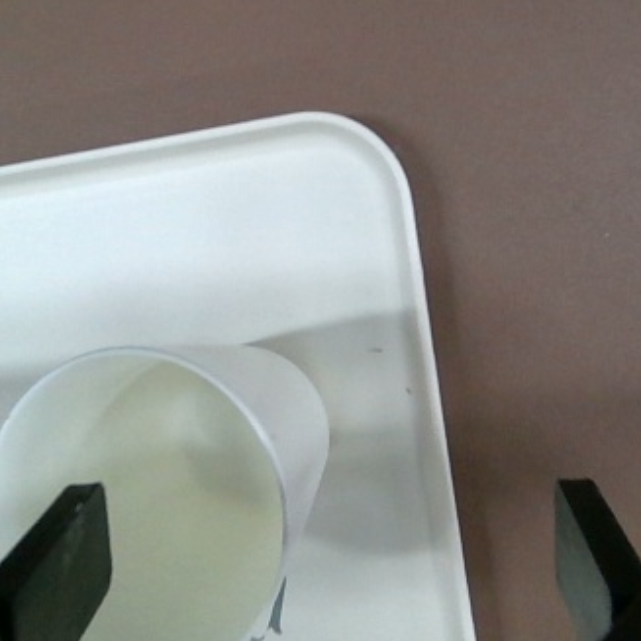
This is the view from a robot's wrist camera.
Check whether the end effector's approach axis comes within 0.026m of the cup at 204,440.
Nope
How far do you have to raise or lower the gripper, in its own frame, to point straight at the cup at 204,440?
It's 0.025m down in the gripper's frame.
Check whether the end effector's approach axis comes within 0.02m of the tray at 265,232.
Nope
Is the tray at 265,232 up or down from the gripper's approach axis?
Move the gripper up.
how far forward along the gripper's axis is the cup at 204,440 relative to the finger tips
Roughly 0.086m ahead of the tips.
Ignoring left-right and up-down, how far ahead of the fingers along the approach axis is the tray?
0.098m forward.
